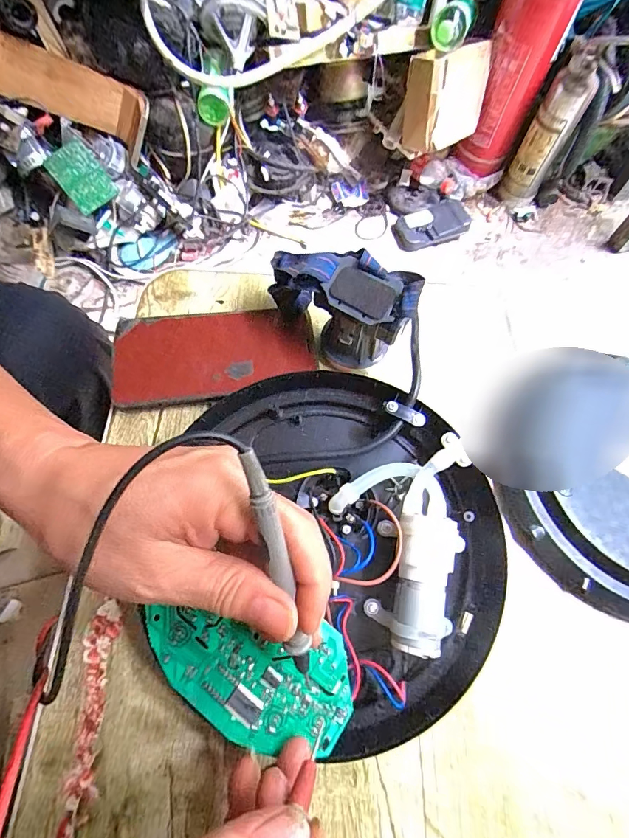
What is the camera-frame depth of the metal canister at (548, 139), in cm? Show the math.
Edges: (593, 55), (505, 203)
Actual size parallel to the image plane ≈ 40.0 cm
Apparent size = √((593 − 505)² + (203 − 55)²) = 172 px
Focal length ≈ 420 px
Distance = focal length × actual size ÷ apparent size = 420 × 40.0 ÷ 172 = 97.7 cm
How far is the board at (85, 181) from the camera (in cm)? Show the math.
Edges: (59, 148), (105, 205)
Actual size parallel to the image plane ≈ 15.7 cm
Apparent size = √((105 − 59)² + (205 − 148)²) = 73 px
Distance = focal length × actual size ÷ apparent size = 420 × 15.7 ÷ 73 = 90.3 cm
